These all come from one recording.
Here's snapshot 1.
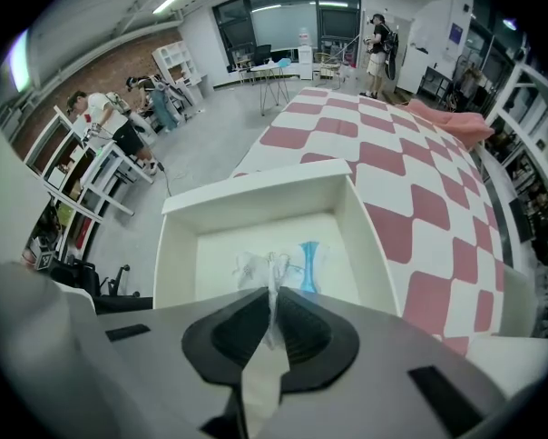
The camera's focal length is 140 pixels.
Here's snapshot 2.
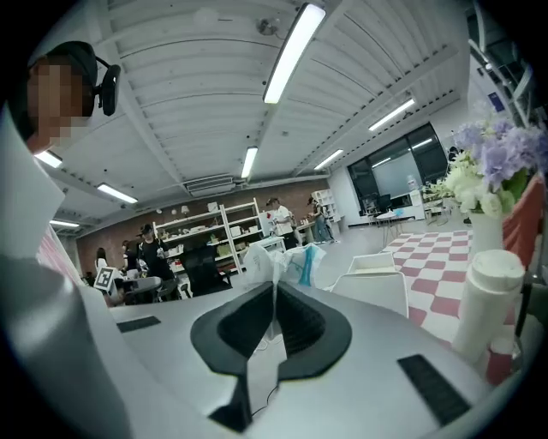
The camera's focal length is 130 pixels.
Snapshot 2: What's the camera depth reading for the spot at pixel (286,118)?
Looks like 213.6 cm.
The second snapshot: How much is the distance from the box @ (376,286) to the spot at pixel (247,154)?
Approximately 270.6 cm.
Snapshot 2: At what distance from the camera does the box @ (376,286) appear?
It's 29.1 cm away.
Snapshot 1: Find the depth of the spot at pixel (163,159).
It's about 177.7 cm away.
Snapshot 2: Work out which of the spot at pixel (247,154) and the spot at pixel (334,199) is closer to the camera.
Closer: the spot at pixel (247,154)
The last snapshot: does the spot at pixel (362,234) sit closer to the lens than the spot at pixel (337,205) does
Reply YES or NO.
YES
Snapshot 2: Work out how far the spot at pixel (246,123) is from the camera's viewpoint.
Looks like 200.3 cm.
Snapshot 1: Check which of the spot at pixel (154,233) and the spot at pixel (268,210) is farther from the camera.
Farther: the spot at pixel (154,233)
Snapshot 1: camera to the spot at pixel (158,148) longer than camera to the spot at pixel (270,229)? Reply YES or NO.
YES
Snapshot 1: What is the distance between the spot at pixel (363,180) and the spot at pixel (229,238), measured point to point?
I get 19.6 cm.
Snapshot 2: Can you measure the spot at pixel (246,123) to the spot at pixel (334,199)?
Just about 476.8 cm.
